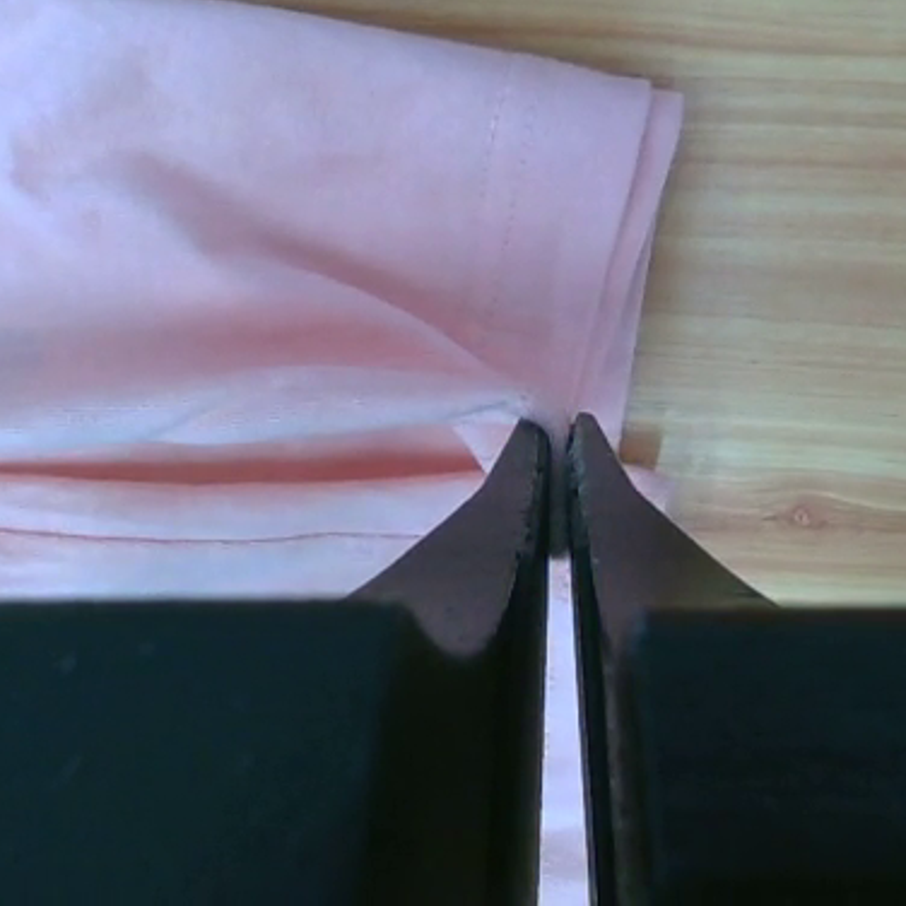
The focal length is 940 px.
Which direction, left or right, aligns the end effector with the cloth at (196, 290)? Tell me briefly. Easy: left.
Forward gap along the gripper's axis between gripper tips and the cloth? Tell me briefly. Around 3.7 centimeters forward.
